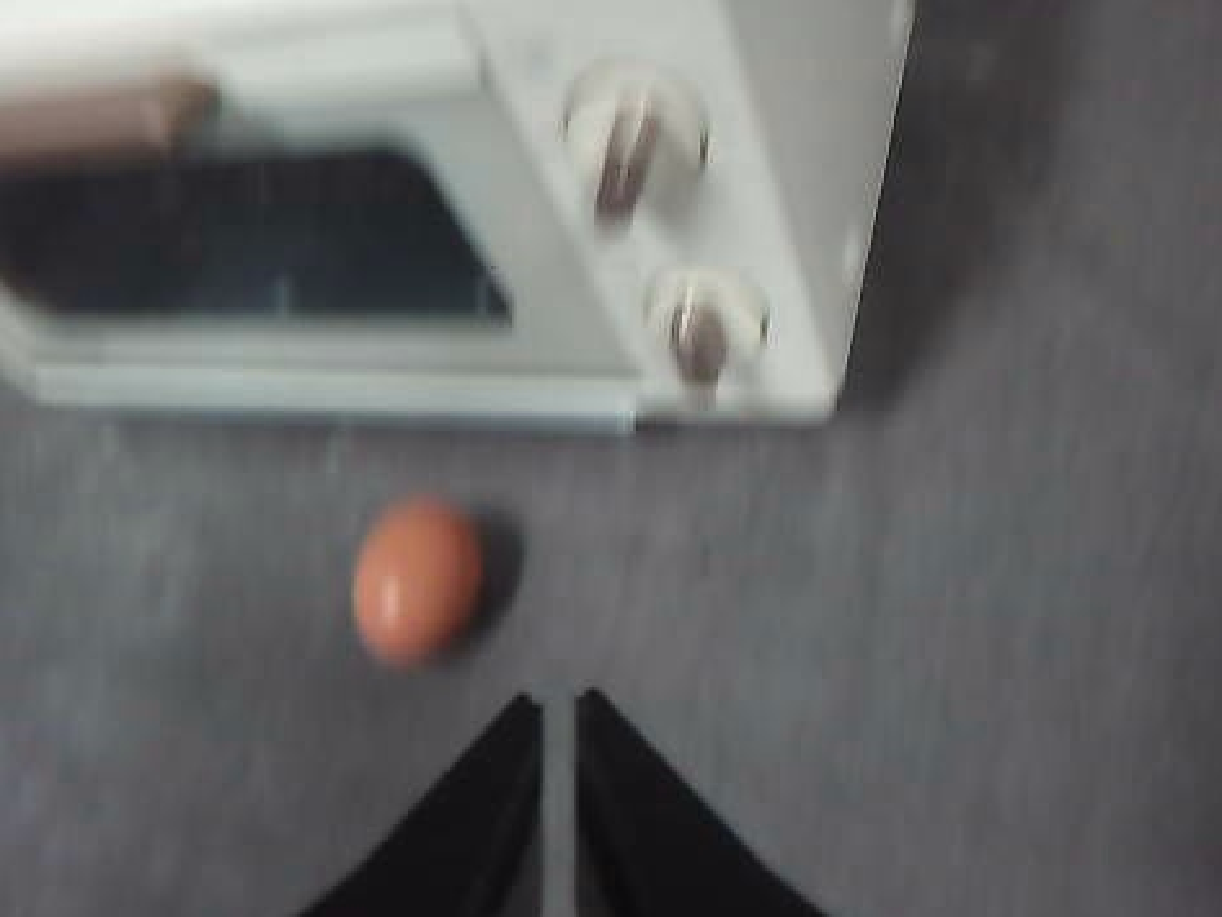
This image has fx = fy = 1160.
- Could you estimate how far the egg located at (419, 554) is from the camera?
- ~38.9 cm.
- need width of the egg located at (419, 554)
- ~4.3 cm.
